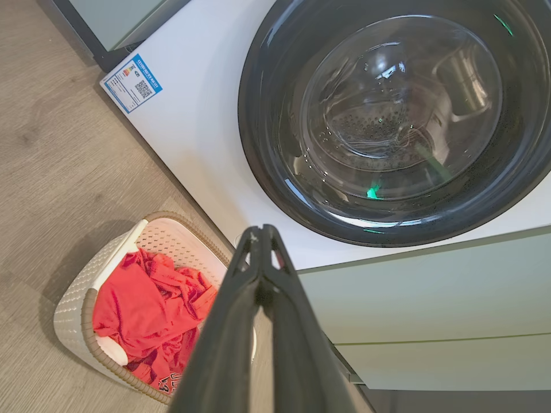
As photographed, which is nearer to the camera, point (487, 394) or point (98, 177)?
point (98, 177)

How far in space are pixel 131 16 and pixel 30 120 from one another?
0.234 m

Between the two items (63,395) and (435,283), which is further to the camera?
(435,283)

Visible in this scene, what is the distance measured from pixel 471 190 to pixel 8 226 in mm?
698

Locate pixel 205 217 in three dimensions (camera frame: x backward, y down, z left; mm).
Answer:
(-714, 27, 177)

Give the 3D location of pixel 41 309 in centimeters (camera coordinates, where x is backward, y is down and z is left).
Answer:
(-38.3, 14.7, 33.1)

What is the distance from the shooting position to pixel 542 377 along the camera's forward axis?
884 millimetres

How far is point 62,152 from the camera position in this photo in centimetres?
45.8

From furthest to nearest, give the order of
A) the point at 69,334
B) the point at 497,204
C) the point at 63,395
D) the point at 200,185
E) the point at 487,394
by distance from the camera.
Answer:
the point at 487,394
the point at 200,185
the point at 497,204
the point at 63,395
the point at 69,334

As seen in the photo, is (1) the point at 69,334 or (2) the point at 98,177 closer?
(1) the point at 69,334

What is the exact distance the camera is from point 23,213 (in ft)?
1.286

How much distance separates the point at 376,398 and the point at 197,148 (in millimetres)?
1499

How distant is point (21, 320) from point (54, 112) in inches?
13.30

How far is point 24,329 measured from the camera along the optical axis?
361mm

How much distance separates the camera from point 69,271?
0.425m

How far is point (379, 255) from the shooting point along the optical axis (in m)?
0.639

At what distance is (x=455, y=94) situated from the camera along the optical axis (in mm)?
410

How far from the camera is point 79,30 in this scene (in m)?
0.476

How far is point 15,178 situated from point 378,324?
0.932 m

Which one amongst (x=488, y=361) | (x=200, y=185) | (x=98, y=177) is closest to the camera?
(x=98, y=177)

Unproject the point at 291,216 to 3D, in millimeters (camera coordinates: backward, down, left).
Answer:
(-565, 20, -32)

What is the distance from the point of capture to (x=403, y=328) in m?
0.855

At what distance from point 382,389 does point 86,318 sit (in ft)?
4.760
